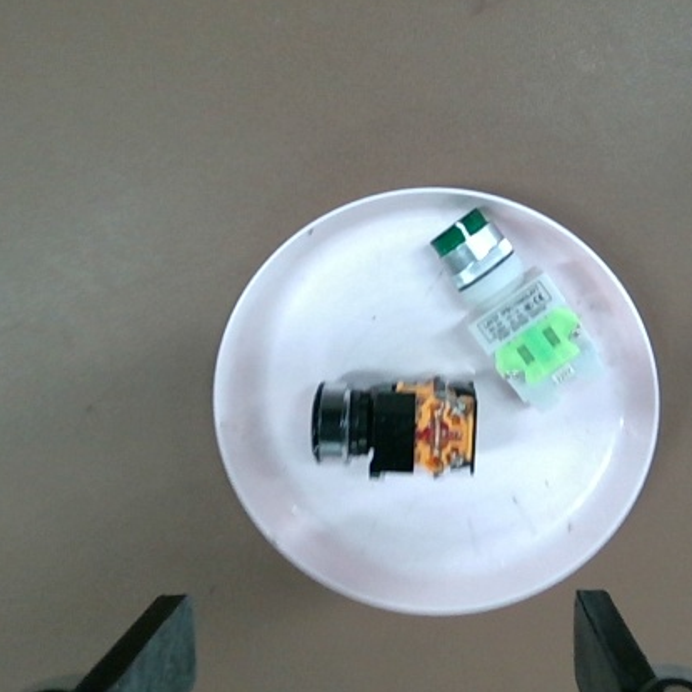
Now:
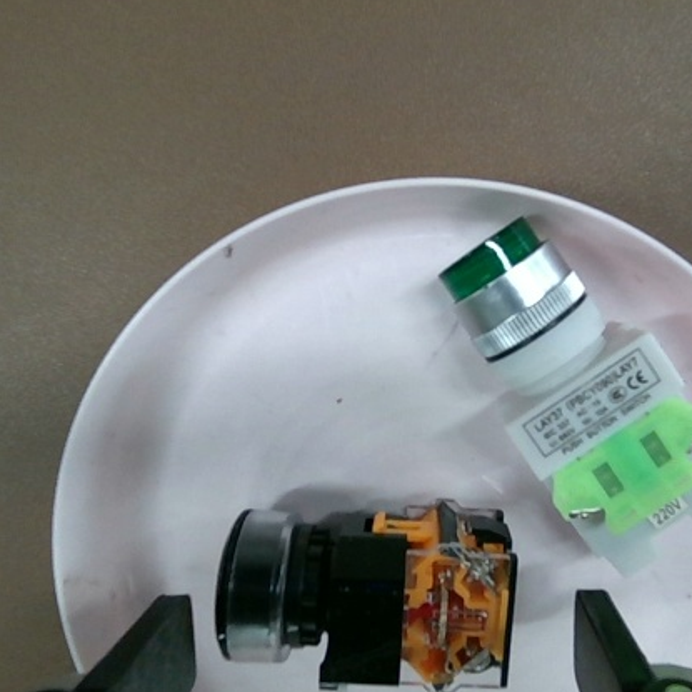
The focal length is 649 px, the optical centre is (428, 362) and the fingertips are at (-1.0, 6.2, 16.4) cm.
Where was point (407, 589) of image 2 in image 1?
[416, 420]
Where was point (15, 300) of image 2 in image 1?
[179, 264]
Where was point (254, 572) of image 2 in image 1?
[331, 414]
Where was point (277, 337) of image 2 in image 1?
[336, 281]
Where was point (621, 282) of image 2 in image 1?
[538, 243]
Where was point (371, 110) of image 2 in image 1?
[388, 144]
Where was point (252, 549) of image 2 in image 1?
[329, 403]
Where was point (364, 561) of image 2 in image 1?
[392, 404]
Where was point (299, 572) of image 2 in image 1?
[356, 415]
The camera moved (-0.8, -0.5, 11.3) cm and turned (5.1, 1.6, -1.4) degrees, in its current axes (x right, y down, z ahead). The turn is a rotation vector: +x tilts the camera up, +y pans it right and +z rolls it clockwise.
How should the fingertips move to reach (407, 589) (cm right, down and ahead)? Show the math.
In image 1: (416, 420)
Lens distortion: small
With the camera's turn undone = (416, 420) rotated by (-5.1, -1.6, 1.4) degrees = (395, 478)
Disparity in y = 478 − 589 = -111 px
Pixels from centre = 478 − 362 = 116 px
Depth = (focal length × move down − pixels from centre × move ahead) / disparity = (649 × (-0.5) − 116 × 11.3) / (-111) = (-324.5 − 1310.8) / (-111) = -1635.3 / (-111) = 14.7 cm
Right of the camera = (x − centre x) × depth / focal length = (407 − 428) × 14.7 / 649 = -0.5 cm
Down from the camera = (y − centre y) × depth / focal length = (589 − 362) × 14.7 / 649 = 5.1 cm
Offset = (right, down, depth) − fingertips = (-0.5, 5.1, 14.7) − (-1.0, 6.2, 16.4) = (0.5, -1.1, -1.7) cm
Is that point where the fingertips would close? maybe
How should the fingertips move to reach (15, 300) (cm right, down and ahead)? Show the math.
In image 1: (179, 264)
Lens distortion: small
With the camera's turn undone = (179, 264) rotated by (-5.1, -1.6, 1.4) degrees = (162, 315)
Disparity in x = 162 − 15 = 147 px
Pixels from centre = 162 − 428 = -266 px
Depth = (focal length × move right − pixels from centre × move ahead) / disparity = (649 × (-0.8) − (-266) × 11.3) / 147 = (-519.2 − (-3005.8)) / 147 = 2486.6 / 147 = 16.9 cm
Right of the camera = (x − centre x) × depth / focal length = (15 − 428) × 16.9 / 649 = -10.8 cm
Down from the camera = (y − centre y) × depth / focal length = (300 − 362) × 16.9 / 649 = -1.6 cm
Offset = (right, down, depth) − fingertips = (-10.8, -1.6, 16.9) − (-1.0, 6.2, 16.4) = (-9.8, -7.8, 0.5) cm
Is that point where the fingertips would close? no
